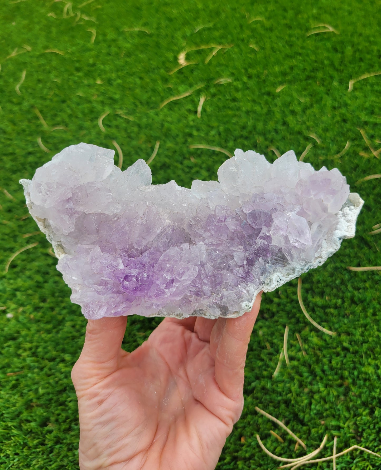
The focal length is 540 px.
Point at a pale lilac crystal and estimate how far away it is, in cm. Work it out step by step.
Pixel: (186, 230)
Edges: (44, 232), (352, 228)
Apparent span = √((352 − 44)² + (232 − 228)²) = 308 px
True span ≈ 16.5 cm
Depth = focal length × true span ÷ apparent span = 540 × 16.5 ÷ 308 = 28.9 cm
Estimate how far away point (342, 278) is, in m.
0.42
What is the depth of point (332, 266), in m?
0.42
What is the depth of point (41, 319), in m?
0.42
